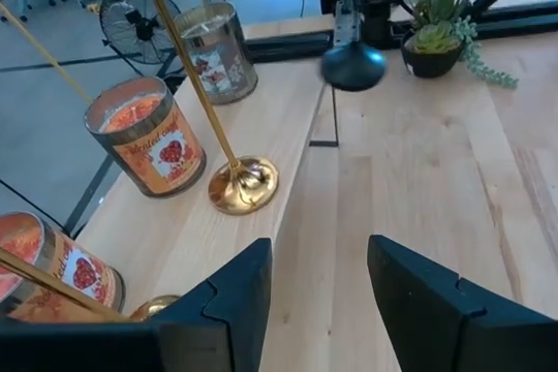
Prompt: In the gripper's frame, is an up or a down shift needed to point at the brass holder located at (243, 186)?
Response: Down

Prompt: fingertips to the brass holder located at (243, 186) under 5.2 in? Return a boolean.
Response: False

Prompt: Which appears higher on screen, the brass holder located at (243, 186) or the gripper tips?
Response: The brass holder located at (243, 186)

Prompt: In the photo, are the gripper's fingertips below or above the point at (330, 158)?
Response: Below

